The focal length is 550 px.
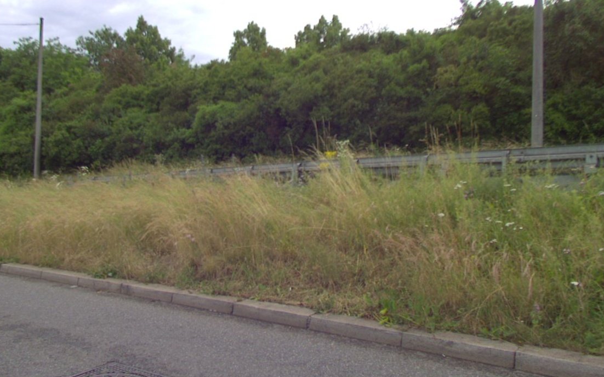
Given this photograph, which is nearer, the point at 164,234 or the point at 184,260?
the point at 184,260

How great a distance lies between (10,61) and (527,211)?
222ft

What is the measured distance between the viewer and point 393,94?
24620mm

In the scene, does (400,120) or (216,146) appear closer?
(400,120)

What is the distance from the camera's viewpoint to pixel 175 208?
27.9ft

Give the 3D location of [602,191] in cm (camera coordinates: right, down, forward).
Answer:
(325, 3, 637)

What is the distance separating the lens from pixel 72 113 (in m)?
40.1

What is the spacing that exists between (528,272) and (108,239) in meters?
6.03

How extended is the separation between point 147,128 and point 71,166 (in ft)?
21.4

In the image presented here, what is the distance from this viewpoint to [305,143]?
1075 inches

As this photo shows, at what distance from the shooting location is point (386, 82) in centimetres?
2558

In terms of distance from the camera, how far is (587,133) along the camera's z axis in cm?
2124

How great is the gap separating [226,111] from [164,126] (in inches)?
189

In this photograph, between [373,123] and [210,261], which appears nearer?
[210,261]

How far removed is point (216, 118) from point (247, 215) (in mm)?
22667

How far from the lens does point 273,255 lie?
7.17 meters

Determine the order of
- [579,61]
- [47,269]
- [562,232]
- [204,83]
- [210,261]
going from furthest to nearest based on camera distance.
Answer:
[204,83] > [579,61] > [47,269] > [210,261] > [562,232]

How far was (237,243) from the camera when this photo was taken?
24.4 ft

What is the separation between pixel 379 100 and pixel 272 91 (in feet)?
19.4

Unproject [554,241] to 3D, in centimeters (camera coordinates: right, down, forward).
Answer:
(253, 52, 586)

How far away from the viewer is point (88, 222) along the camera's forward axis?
934cm

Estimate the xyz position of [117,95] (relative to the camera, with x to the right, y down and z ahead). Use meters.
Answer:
(-12.76, -6.25, 36.56)

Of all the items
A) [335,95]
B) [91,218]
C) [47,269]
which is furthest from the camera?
[335,95]
